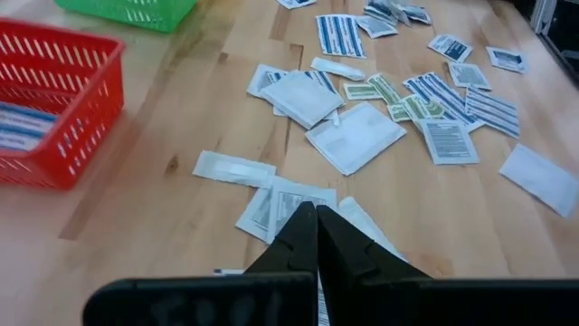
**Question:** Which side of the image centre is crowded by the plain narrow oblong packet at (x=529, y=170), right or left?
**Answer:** right

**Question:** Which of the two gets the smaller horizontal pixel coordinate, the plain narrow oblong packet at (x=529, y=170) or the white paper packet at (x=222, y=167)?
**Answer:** the white paper packet

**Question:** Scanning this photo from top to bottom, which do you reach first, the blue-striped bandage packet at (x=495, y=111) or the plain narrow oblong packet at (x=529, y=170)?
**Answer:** the blue-striped bandage packet

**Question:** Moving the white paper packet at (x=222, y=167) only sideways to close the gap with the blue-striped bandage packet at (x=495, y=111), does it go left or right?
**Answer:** right

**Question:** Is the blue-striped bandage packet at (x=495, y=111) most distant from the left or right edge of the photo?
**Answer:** left

